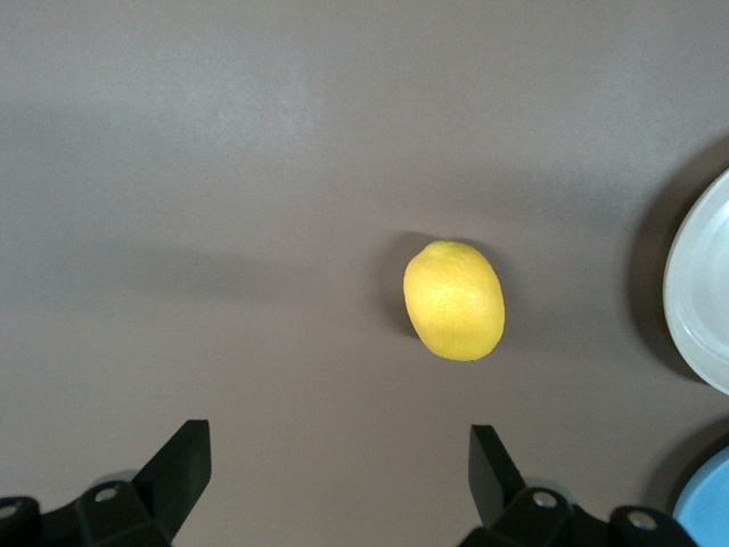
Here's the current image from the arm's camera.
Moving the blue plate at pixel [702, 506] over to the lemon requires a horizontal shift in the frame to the left.
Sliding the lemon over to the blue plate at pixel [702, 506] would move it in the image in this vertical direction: down.
